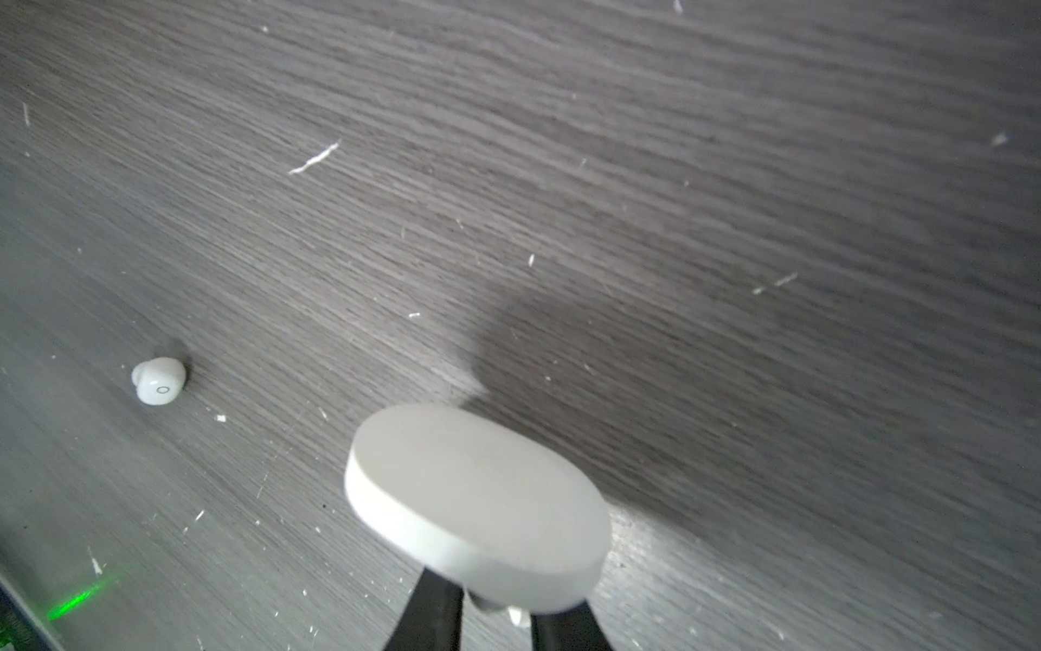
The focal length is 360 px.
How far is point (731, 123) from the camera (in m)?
0.08
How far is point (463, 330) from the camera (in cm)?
11.5
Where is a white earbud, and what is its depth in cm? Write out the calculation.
Location: (157, 376)
Opposite edges: (154, 359), (166, 403)
Apparent size = √((166 - 154)² + (403 - 359)²) = 46 px
True size ≈ 1.9 cm
Distance = focal length · true size / apparent size = 360 · 1.9 / 46 = 14.9 cm
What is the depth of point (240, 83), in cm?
13.1
